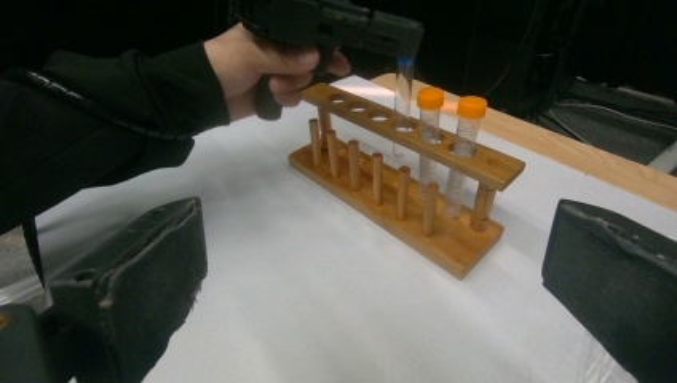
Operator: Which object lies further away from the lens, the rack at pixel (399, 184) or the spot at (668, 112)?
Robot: spot at (668, 112)
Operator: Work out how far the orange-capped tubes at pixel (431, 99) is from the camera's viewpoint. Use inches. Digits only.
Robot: 10.8
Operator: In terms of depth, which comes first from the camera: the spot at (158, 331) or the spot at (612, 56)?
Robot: spot at (158, 331)
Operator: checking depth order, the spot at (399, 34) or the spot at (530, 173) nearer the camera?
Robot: spot at (399, 34)
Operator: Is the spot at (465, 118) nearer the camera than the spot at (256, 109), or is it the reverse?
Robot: spot at (465, 118)
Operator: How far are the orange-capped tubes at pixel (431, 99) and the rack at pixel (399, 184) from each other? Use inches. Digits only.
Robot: 2.9
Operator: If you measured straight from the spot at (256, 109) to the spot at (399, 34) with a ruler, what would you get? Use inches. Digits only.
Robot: 5.5
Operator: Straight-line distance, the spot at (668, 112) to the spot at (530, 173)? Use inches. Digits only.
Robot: 72.1
